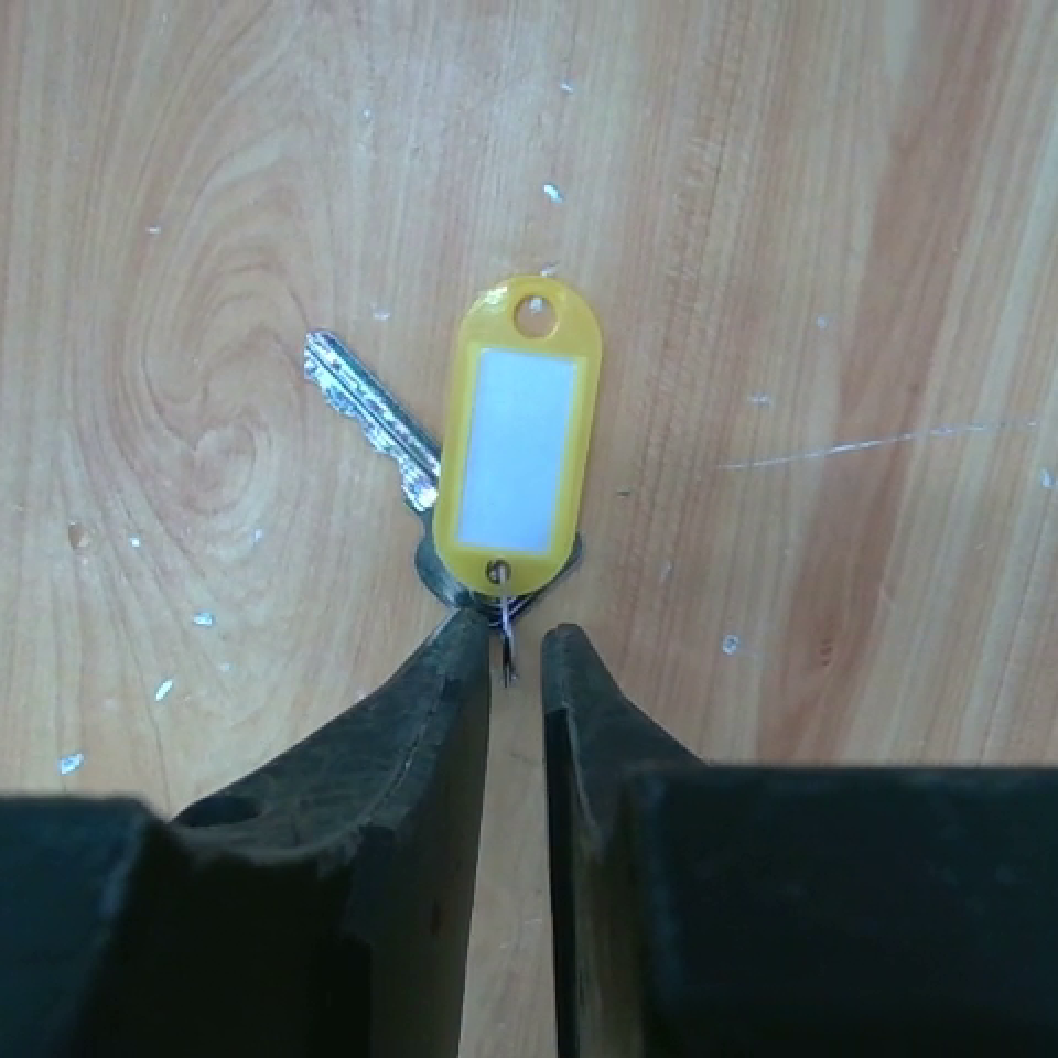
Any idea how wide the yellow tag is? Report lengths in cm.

A gripper closing on the yellow tag needs an opening of about 2.2 centimetres.

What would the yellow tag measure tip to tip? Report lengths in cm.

At its longest, the yellow tag measures roughly 4.9 centimetres.

